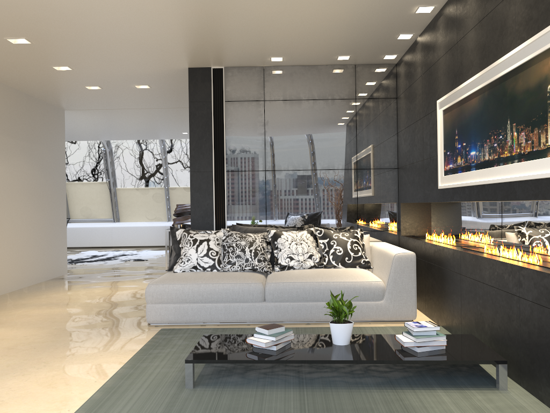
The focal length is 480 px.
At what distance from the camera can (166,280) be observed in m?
4.67

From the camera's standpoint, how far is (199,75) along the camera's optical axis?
19.6 ft

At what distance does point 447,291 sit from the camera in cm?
423

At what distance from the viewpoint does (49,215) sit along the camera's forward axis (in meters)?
7.83

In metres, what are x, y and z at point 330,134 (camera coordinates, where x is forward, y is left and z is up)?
(5.96, -0.69, 0.90)

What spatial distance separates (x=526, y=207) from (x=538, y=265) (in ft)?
2.58

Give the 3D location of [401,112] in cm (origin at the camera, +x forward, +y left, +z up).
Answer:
(573, -152, 113)

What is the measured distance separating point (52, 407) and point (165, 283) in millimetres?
1921

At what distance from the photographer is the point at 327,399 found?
9.17 ft

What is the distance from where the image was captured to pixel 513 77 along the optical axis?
2.96 m

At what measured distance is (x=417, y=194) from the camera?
513cm

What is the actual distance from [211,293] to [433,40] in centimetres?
320

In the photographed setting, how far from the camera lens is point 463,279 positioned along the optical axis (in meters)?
3.86

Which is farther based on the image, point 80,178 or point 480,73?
point 80,178

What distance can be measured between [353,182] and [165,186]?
8.71 metres

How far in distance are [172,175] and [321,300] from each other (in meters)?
9.99

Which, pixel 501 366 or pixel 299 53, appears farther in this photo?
pixel 299 53

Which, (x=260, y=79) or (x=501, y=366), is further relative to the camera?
(x=260, y=79)

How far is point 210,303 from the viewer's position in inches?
181

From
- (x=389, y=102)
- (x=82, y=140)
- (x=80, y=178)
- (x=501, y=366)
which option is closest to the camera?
(x=501, y=366)

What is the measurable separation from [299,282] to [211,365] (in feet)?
4.67

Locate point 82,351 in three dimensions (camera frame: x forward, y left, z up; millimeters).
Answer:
(3855, 1558, -1172)

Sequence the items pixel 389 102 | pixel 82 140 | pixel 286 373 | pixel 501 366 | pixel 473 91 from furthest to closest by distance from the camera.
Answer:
pixel 82 140, pixel 389 102, pixel 473 91, pixel 286 373, pixel 501 366
